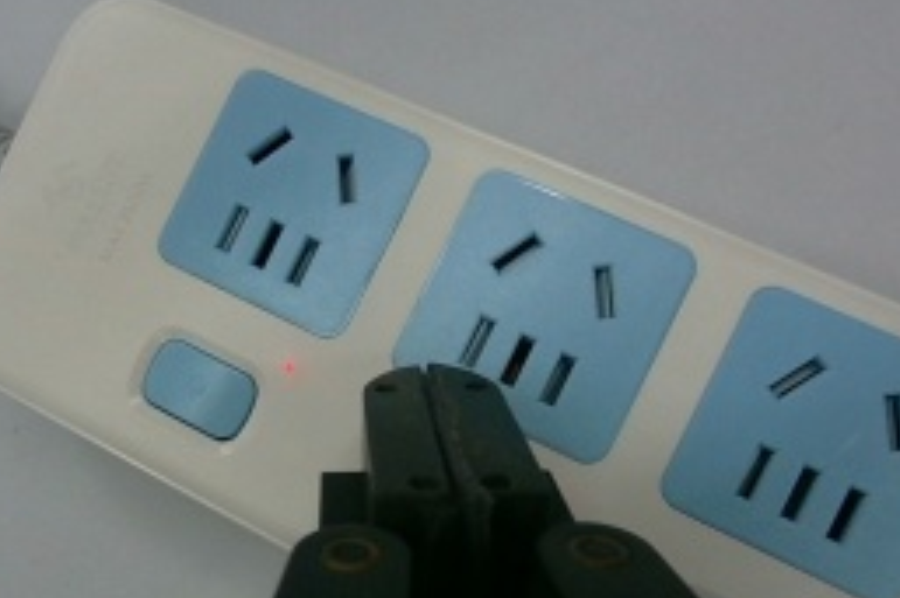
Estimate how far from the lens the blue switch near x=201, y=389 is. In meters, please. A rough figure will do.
0.12 meters.
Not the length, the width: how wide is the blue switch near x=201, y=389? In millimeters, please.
11 millimeters.
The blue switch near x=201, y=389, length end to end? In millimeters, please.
19 millimeters.
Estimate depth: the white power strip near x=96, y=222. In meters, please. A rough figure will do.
0.12 meters.
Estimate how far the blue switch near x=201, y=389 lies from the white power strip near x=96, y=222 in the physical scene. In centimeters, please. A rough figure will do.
3 centimeters.
